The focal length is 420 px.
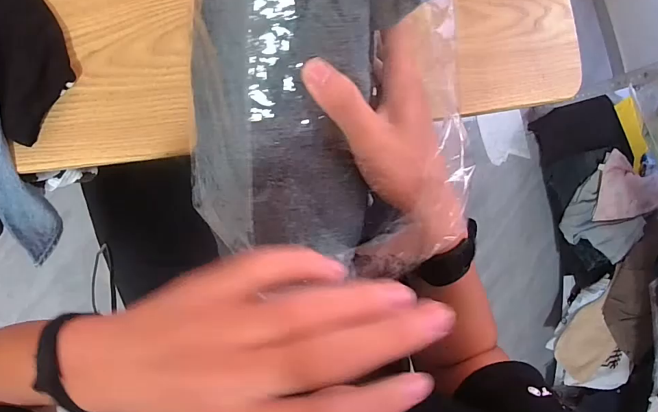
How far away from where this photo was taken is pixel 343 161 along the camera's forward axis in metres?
0.253

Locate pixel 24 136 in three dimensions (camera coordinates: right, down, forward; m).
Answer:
(-0.296, -0.059, 0.331)

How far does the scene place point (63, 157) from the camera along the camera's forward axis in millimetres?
352

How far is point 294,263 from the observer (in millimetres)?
168

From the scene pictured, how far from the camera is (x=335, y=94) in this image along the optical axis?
222mm

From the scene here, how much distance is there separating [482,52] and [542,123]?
0.823 metres

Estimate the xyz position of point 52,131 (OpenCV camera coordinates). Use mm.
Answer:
(-273, -66, 348)

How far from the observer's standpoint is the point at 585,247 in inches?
41.50

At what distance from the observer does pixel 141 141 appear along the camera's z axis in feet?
1.191

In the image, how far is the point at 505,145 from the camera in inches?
47.23

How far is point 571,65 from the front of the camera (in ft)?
1.377

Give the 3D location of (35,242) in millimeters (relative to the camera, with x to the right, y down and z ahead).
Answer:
(-376, 65, 455)

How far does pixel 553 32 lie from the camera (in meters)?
0.413

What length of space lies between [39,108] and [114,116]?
0.262 feet
